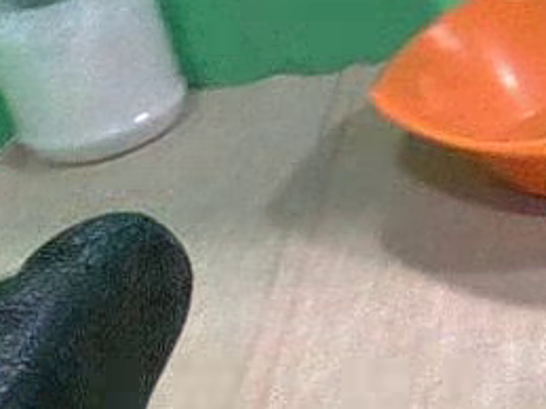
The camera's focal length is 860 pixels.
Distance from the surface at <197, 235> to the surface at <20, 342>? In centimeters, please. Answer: Roughly 34.0 cm.
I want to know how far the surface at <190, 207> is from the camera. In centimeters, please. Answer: About 43.6 cm.
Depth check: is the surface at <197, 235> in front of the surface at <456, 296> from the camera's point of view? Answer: No
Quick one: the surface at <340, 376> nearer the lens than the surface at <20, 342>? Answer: No
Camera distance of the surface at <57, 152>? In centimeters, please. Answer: 50.1 cm, roughly.
